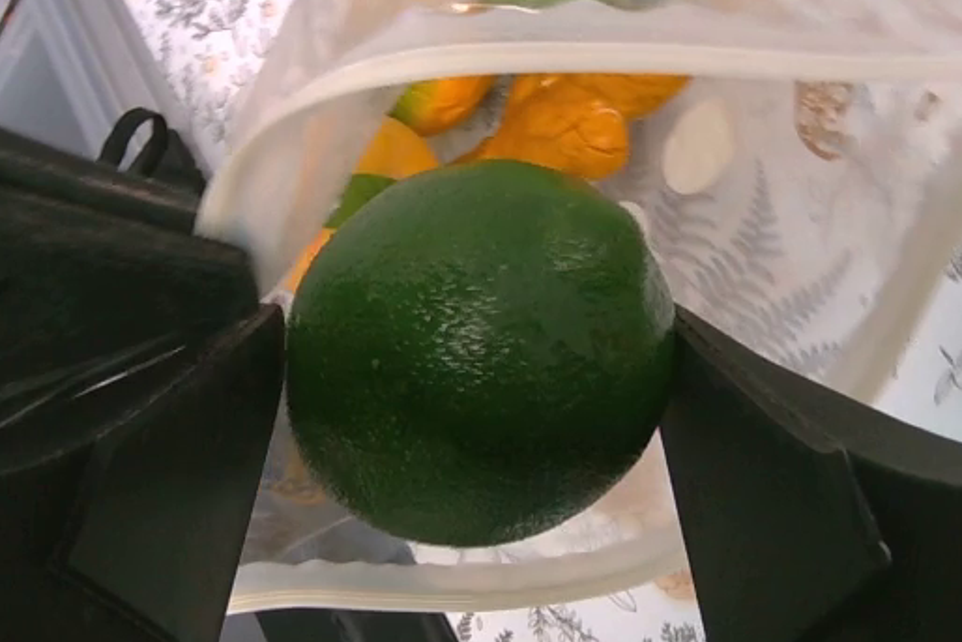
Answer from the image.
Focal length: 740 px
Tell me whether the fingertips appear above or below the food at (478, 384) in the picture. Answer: above
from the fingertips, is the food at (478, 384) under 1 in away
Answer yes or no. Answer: no
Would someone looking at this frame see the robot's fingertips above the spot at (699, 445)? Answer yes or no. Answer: yes
